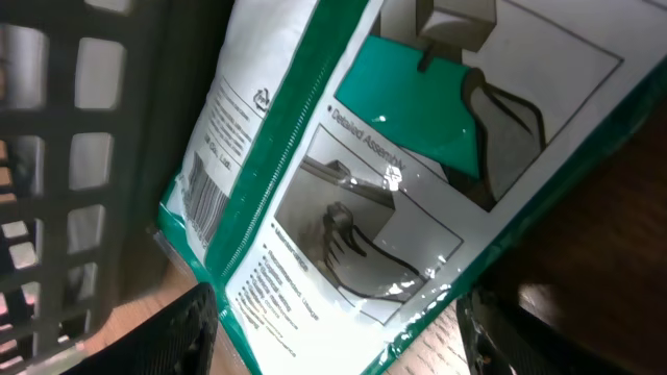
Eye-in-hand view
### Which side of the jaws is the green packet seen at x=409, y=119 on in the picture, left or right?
right

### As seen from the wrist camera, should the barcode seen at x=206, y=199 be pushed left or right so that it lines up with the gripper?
right

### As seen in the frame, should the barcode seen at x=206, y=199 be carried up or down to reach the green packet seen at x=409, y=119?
up

